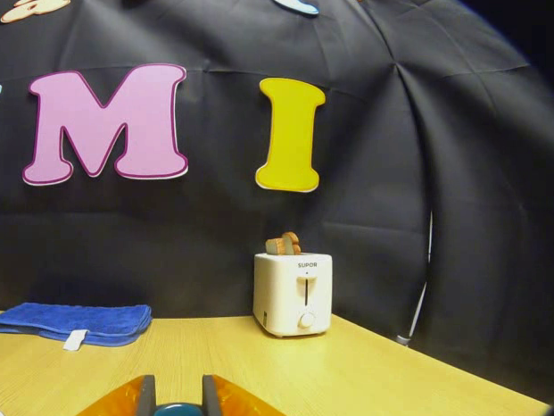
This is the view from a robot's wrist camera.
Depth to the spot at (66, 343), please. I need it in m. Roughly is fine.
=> 0.35 m
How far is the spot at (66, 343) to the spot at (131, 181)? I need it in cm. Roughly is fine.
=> 42 cm
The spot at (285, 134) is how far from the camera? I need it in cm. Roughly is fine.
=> 68 cm
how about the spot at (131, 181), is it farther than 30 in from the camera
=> no
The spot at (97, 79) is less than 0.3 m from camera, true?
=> no
